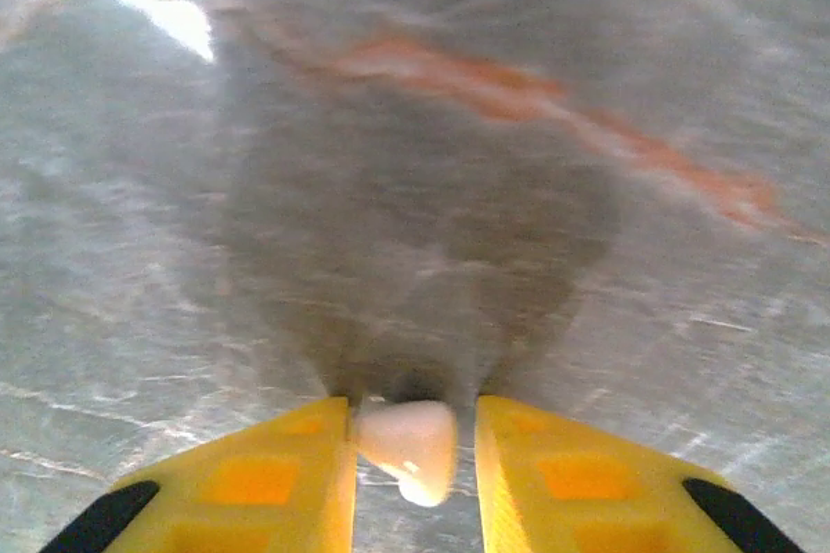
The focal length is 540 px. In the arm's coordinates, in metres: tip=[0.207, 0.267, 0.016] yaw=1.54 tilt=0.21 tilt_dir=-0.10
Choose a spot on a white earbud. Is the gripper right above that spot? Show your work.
White earbud: at (407, 444)
Where the gripper would land: (420, 421)
Offset right in the picture ≈ -0.002 m
Offset up in the picture ≈ 0.003 m
Picture right, in the arm's axes = (cos(yaw), sin(yaw)) = (cos(1.54), sin(1.54)) = (0.031, 1.000)
Picture up, in the arm's axes = (-sin(yaw), cos(yaw)) = (-1.000, 0.031)
Move = offset right * picture right + offset up * picture up = -0.002 * (0.031, 1.000) + 0.003 * (-1.000, 0.031) = (-0.003, -0.002) m
New position = tip + move = (0.207, 0.267) + (-0.003, -0.002) = (0.204, 0.265) m
Distance to move = sqrt((-0.003)^2 + (-0.002)^2) = 0.004 m
Lined up (within 0.02 m)? 0.004 < 0.02, so yes
